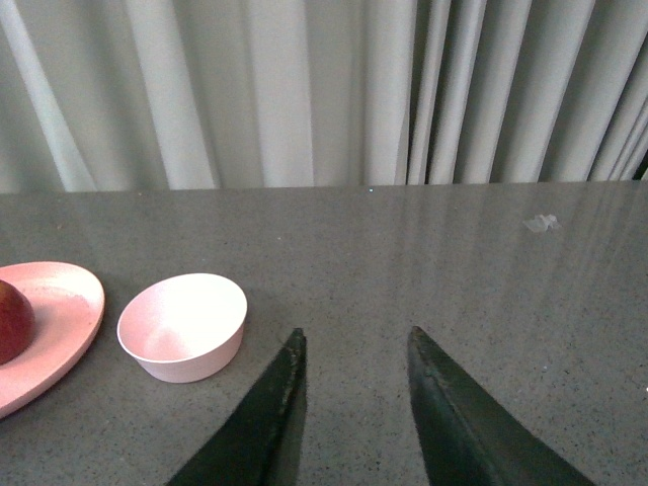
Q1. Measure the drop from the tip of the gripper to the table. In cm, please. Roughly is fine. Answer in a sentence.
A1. I'd estimate 23 centimetres.

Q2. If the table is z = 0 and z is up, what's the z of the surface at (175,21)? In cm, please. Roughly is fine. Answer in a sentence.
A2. Its height is 27 centimetres.

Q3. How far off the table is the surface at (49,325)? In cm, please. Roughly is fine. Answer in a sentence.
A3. Its height is 0 centimetres.

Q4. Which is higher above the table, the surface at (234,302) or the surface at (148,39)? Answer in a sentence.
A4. It's the surface at (148,39).

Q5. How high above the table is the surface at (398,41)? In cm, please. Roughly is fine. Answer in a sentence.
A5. It's 24 centimetres up.

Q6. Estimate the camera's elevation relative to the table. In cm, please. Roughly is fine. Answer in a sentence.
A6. It's 30 centimetres up.

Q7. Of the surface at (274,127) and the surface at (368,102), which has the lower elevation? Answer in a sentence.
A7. The surface at (274,127) is lower.

